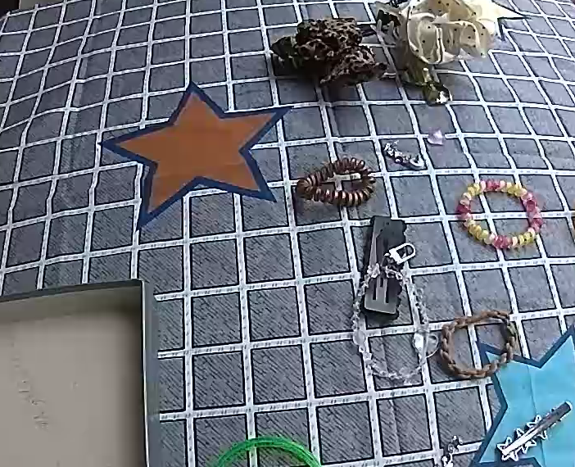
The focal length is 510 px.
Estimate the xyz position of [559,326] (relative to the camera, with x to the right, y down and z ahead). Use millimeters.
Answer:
(208, 62, 341)

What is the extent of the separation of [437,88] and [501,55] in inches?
4.71

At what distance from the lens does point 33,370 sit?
320 mm

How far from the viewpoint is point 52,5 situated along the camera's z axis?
564 millimetres

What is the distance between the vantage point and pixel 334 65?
442 mm

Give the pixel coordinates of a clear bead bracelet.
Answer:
(389, 330)

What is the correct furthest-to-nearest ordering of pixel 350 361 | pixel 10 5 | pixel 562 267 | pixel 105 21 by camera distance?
pixel 10 5 → pixel 105 21 → pixel 562 267 → pixel 350 361

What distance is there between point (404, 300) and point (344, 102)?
0.647ft

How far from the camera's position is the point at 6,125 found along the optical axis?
45.9 centimetres

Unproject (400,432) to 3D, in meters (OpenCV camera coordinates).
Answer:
(0.075, 0.126, 0.303)

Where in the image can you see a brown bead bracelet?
[334, 179]

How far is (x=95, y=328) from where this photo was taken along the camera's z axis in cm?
33.5

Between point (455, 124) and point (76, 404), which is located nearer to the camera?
point (76, 404)

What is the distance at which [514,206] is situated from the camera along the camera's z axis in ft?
1.30

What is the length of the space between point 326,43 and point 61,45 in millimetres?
306

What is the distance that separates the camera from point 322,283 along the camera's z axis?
0.36 m

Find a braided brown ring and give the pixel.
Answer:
(478, 343)

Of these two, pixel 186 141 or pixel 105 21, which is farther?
pixel 105 21

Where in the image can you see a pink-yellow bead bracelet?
[501,211]

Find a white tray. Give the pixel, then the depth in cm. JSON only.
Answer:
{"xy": [30, 394], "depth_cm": 31.0}

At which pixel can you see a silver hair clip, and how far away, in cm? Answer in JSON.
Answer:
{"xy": [536, 429], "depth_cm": 29.4}

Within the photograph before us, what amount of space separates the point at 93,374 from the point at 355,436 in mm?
182

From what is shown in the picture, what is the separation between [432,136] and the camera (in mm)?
429
